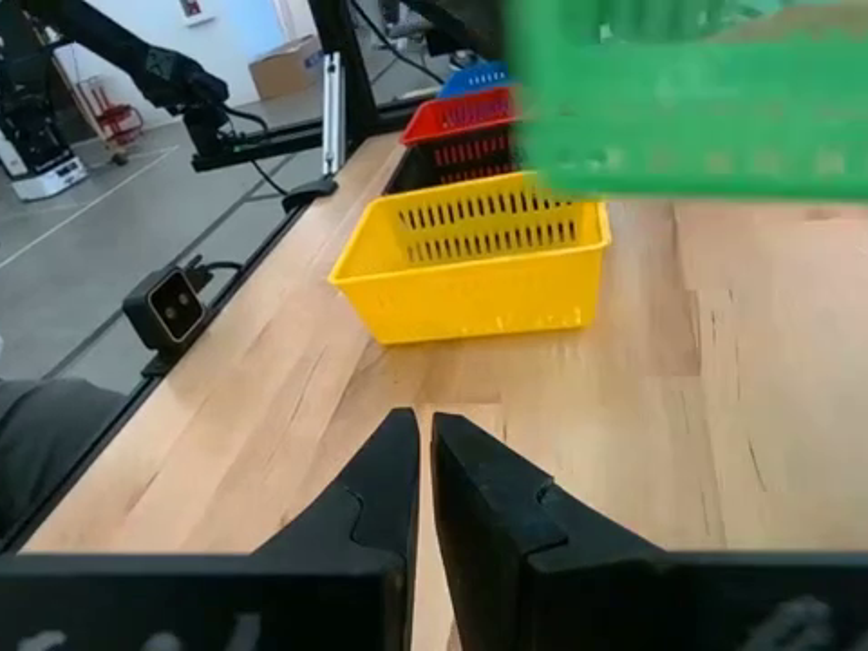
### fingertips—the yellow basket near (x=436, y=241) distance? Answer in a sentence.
Right now, the yellow basket near (x=436, y=241) is 12.5 in from the gripper tips.

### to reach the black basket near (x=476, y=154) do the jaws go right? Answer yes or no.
yes

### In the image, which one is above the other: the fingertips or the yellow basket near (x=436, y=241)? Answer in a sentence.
In the image, the yellow basket near (x=436, y=241) is above the fingertips.

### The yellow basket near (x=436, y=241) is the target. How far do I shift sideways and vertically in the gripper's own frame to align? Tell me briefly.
It's 1.3 in right and 1.2 in down.

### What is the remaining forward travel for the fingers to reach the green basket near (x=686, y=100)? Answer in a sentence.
Ignoring sideways offset, the green basket near (x=686, y=100) is ahead of the fingertips along the gripper's pointing direction by 1.3 in.

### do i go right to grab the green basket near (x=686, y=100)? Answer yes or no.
yes

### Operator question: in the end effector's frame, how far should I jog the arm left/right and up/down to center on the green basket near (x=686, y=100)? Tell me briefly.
Move 2.1 in right and 2.3 in up.

